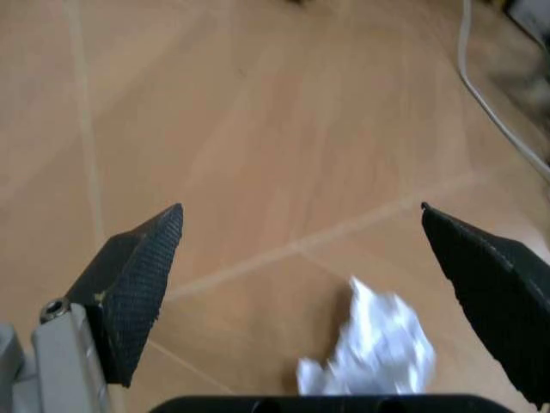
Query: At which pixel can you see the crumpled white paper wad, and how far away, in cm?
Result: x=377, y=348, 26.4 centimeters
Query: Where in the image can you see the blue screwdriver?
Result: There isn't a blue screwdriver in this view.
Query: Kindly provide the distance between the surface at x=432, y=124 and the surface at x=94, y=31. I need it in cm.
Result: Around 62.6 centimeters.
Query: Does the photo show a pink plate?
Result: No.
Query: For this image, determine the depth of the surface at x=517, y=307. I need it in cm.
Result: Around 7.7 centimeters.
